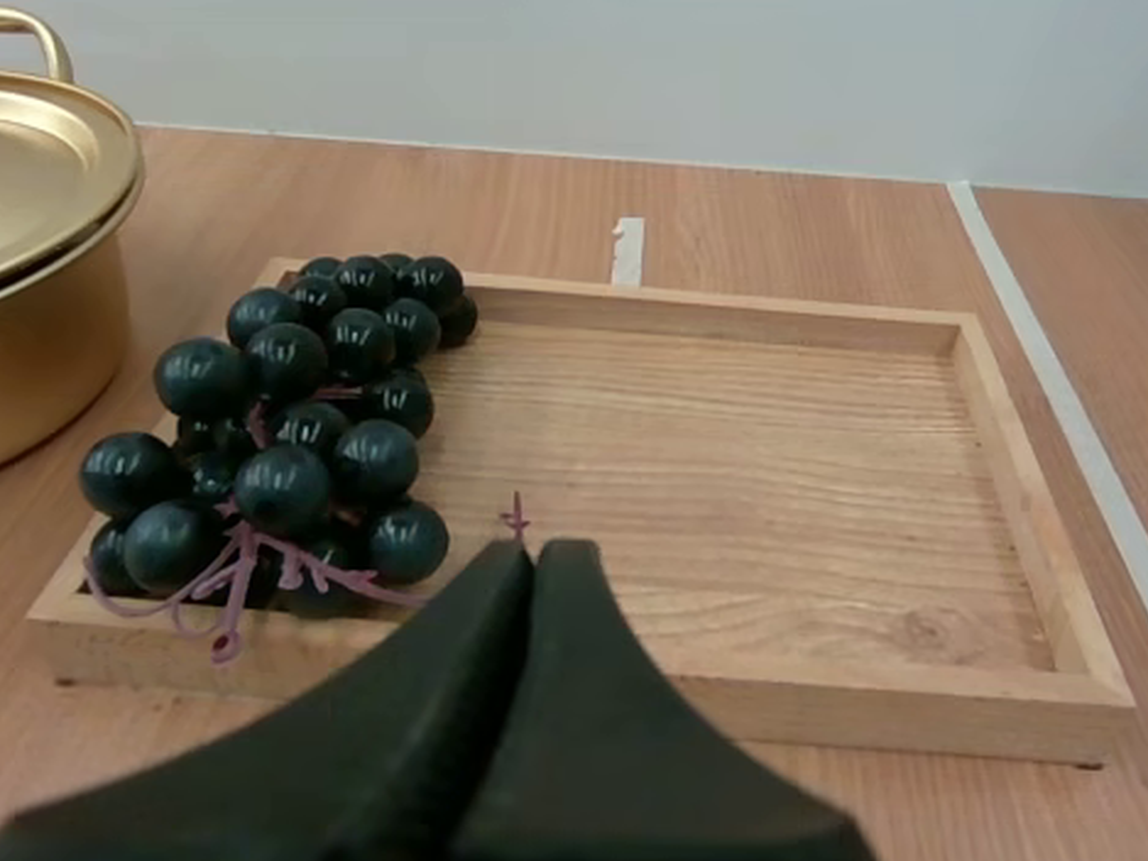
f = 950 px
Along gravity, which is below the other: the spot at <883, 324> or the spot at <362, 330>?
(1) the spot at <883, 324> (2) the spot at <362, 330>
(1)
